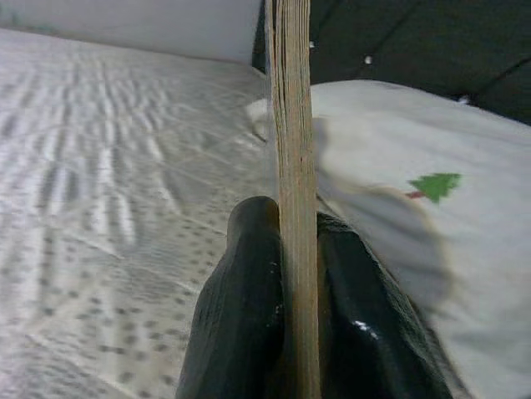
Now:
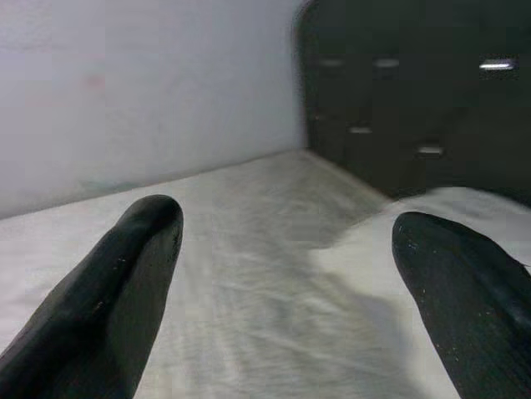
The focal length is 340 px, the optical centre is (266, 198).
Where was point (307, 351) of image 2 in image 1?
[233, 164]
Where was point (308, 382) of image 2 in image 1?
[231, 178]
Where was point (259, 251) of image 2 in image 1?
[197, 107]
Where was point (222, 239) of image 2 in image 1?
[161, 91]
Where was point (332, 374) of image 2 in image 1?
[253, 179]
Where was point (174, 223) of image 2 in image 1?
on the gripper
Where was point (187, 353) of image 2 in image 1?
[114, 139]
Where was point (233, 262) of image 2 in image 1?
[170, 105]
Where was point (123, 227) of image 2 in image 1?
on the gripper
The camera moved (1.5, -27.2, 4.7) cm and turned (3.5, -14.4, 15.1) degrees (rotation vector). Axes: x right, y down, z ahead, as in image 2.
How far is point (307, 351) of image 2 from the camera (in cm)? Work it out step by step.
In image 1: (233, 164)
Lens distortion: small
Corrected for the turn = (233, 164) rotated by (-3.5, 14.4, -15.1) degrees = (313, 183)
Parallax in y = 183 − 351 = -168 px
Pixels from centre = 183 − 198 = -15 px
Depth = (focal length × move down − pixels from centre × move ahead) ÷ parallax = (340 × (-27.2) − (-15) × 4.7) ÷ (-168) = (-9248 − (-70.5)) ÷ (-168) = -9177.5 ÷ (-168) = 54.6 cm
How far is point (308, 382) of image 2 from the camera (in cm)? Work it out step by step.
In image 1: (231, 178)
Lens distortion: small
Corrected for the turn = (231, 178) rotated by (-3.5, 14.4, -15.1) degrees = (315, 197)
Parallax in y = 197 − 382 = -185 px
Pixels from centre = 197 − 198 = -1 px
Depth = (focal length × move down − pixels from centre × move ahead) ÷ parallax = (340 × (-27.2) − (-1) × 4.7) ÷ (-185) = (-9248 − (-4.7)) ÷ (-185) = -9243.3 ÷ (-185) = 50.0 cm
